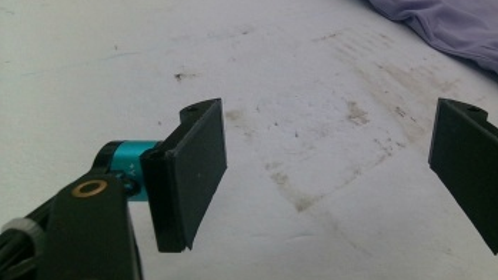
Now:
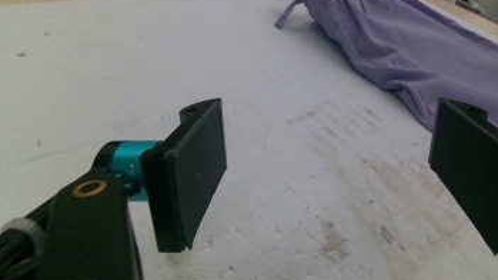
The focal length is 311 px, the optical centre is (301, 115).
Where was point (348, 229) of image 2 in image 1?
[368, 106]
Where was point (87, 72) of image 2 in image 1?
[142, 5]
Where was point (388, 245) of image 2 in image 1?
[402, 117]
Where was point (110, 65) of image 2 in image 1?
[159, 0]
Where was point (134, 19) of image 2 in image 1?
out of view
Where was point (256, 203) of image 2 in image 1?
[291, 88]
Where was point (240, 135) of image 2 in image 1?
[273, 47]
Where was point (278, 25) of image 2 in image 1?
out of view
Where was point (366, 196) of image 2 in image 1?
[382, 88]
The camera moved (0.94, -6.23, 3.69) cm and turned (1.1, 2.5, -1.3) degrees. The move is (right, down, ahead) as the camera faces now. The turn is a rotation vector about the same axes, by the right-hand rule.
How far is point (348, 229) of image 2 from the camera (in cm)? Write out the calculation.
Match in image 1: (368, 106)
Lens distortion: small
With the camera's turn undone = (368, 106) rotated by (-1.1, -2.5, 1.3) degrees = (354, 113)
Shift in y = 113 - 229 = -116 px
Pixels from centre = 113 - 115 = -2 px
Depth = (focal length * move down - pixels from centre * move ahead) / shift = (311 * (-6.23) - (-2) * 3.69) / (-116) = (-1937.53 - (-7.38)) / (-116) = -1930.15 / (-116) = 16.6 cm
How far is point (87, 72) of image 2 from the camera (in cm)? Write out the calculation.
Match in image 1: (142, 5)
Lens distortion: small
With the camera's turn undone = (142, 5) rotated by (-1.1, -2.5, 1.3) degrees = (128, 5)
Shift in y = 5 - 72 = -67 px
Pixels from centre = 5 - 115 = -110 px
Depth = (focal length * move down - pixels from centre * move ahead) / shift = (311 * (-6.23) - (-110) * 3.69) / (-67) = (-1937.53 - (-405.9)) / (-67) = -1531.63 / (-67) = 22.9 cm
